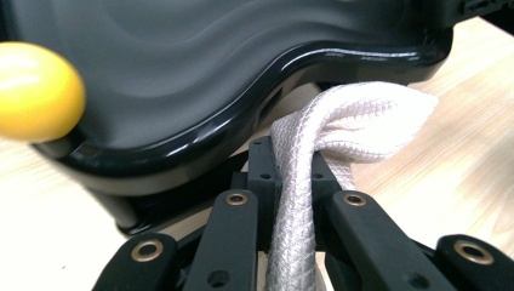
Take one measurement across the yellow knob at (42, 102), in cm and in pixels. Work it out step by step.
Actual size ≈ 3.1 cm
Endpoints: (42, 47), (42, 141)
Apparent size = 141 − 47 = 94 px
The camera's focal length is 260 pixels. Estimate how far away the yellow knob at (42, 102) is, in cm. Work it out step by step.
Distance from the camera = focal length × actual size ÷ apparent size = 260 × 3.1 ÷ 94 = 8.6 cm
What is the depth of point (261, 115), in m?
0.14
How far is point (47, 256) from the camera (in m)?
0.18
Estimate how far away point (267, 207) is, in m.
0.08
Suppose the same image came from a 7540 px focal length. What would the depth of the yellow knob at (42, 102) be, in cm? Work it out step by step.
Distance from the camera = focal length × actual size ÷ apparent size = 7540 × 3.1 ÷ 94 = 248.7 cm
